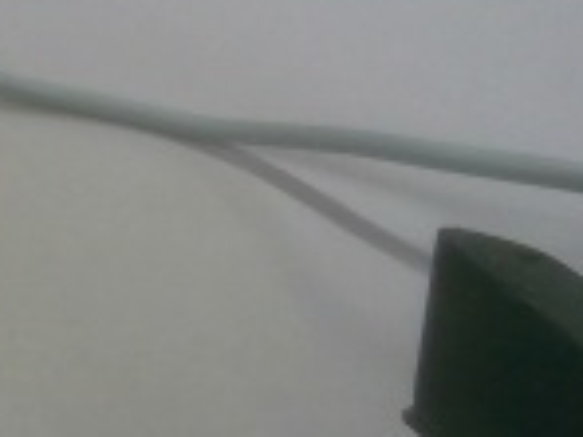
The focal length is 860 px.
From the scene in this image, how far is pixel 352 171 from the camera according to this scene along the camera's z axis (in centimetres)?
26.5

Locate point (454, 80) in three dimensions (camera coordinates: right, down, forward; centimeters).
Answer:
(5.0, -4.5, 29.9)

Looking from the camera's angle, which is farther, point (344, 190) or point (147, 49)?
point (147, 49)

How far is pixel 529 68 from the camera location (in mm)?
309

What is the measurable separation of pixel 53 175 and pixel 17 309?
5.0 cm

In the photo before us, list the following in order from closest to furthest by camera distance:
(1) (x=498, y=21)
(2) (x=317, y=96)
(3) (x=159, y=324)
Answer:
(3) (x=159, y=324) → (2) (x=317, y=96) → (1) (x=498, y=21)

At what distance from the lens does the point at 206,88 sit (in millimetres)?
281

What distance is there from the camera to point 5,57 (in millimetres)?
283

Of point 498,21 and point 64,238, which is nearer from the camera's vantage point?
point 64,238

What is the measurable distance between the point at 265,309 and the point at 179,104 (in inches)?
3.26

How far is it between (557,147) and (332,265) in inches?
3.44

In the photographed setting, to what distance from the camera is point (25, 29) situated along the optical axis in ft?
0.967

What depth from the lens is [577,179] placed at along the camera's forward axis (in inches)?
10.24

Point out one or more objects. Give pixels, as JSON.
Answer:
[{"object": "cable", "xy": [352, 135]}]

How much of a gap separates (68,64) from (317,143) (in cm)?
8.9

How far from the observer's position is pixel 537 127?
11.37 inches

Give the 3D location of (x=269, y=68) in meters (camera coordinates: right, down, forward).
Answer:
(-0.008, -0.050, 0.292)

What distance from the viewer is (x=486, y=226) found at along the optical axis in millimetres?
257
